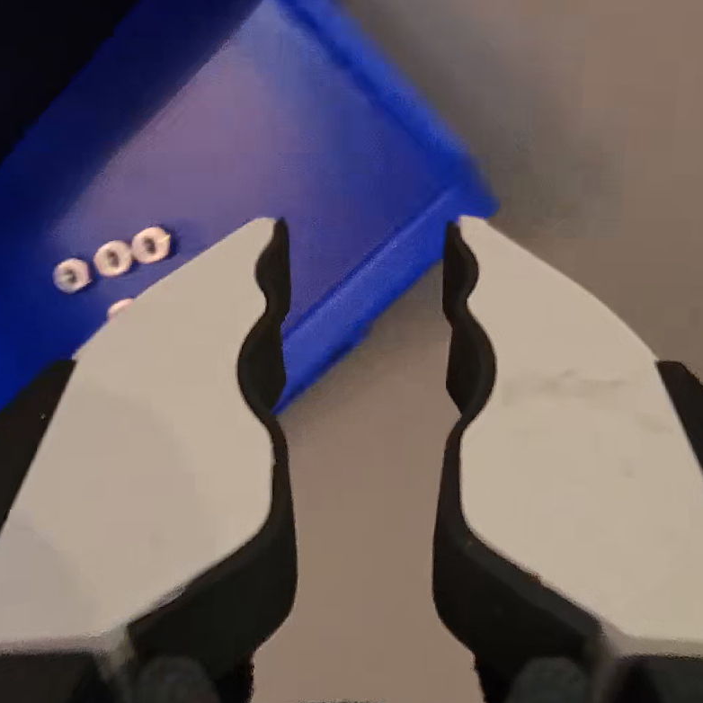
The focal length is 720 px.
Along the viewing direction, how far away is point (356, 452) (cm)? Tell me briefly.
Looks like 29.8 centimetres.

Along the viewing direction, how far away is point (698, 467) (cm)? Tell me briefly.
Looks like 7.8 centimetres.

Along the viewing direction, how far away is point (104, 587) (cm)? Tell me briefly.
Looks like 6.9 centimetres.

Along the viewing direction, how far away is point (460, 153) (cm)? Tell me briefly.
Looks like 16.5 centimetres.

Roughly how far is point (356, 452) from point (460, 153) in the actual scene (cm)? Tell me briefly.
Best guess: 16.0 centimetres.

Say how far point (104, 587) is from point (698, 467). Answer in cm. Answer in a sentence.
It's about 6.1 centimetres.

